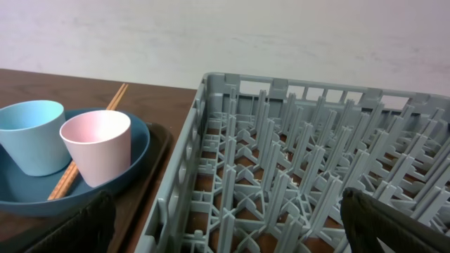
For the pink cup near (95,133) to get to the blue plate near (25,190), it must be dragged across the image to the left.
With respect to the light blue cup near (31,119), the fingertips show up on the right side of the frame.
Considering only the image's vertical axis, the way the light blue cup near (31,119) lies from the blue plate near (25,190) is up.
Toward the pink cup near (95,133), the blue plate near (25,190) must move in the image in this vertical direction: up.
